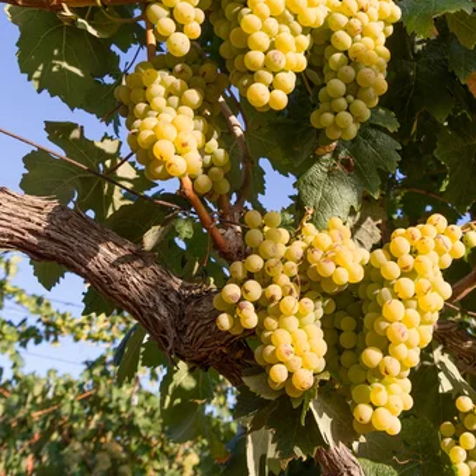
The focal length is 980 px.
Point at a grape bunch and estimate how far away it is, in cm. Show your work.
Pixel: (398, 319)
Edge pixels: (355, 428), (440, 215)
Apparent size = sqrt((440 - 355)**2 + (428 - 215)**2) = 229 px
True size ~ 13.8 cm
Distance = focal length * true size / apparent size = 980 * 13.8 / 229 = 59.1 cm
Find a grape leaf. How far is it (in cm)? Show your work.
Pixel: (65, 61)
Edge pixels: (7, 9), (114, 106)
Apparent size = sqrt((114 - 7)**2 + (106 - 9)**2) = 144 px
True size ~ 11.9 cm
Distance = focal length * true size / apparent size = 980 * 11.9 / 144 = 81.0 cm
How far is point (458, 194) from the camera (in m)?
0.753
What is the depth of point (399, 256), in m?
0.593
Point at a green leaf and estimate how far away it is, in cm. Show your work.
Pixel: (77, 177)
Edge pixels: (25, 156), (148, 188)
Apparent size = sqrt((148 - 25)**2 + (188 - 156)**2) = 127 px
True size ~ 10.3 cm
Distance = focal length * true size / apparent size = 980 * 10.3 / 127 = 79.5 cm
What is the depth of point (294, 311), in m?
0.570
